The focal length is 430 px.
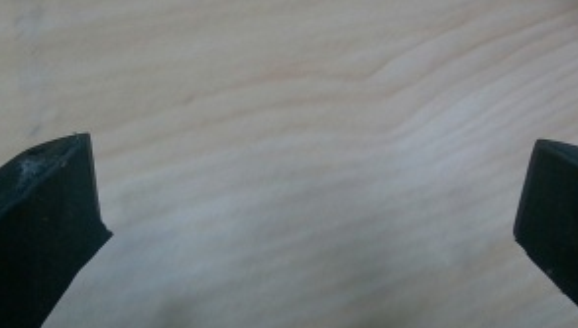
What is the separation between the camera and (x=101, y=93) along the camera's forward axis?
0.511 feet

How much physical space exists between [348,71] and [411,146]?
0.039 m

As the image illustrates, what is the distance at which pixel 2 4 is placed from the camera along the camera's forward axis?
0.179 m

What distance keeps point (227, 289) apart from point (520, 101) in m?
0.126

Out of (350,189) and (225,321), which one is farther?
(350,189)

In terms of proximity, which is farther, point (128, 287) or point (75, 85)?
point (75, 85)

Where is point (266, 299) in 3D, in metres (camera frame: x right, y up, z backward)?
(-0.006, -0.037, -0.121)

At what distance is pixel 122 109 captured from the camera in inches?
5.99

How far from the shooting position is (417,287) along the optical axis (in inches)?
4.90

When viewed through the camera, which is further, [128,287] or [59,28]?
[59,28]

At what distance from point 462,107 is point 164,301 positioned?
0.401ft

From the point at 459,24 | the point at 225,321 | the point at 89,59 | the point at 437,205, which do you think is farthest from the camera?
the point at 459,24

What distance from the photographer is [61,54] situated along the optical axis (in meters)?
0.165

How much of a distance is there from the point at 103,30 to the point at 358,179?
0.403ft

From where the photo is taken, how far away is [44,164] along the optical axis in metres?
0.073

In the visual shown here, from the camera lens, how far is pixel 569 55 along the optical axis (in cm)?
17.7

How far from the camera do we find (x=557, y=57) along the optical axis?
0.176 meters

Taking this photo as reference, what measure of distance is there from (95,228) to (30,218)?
0.022 meters

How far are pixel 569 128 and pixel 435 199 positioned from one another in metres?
0.062

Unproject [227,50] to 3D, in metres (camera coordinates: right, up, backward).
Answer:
(-0.025, 0.046, -0.170)

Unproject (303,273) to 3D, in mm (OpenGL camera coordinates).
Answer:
(4, -31, -125)

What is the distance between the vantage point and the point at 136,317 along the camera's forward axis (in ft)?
0.382

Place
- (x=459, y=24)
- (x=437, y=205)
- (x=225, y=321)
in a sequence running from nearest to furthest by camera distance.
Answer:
(x=225, y=321)
(x=437, y=205)
(x=459, y=24)
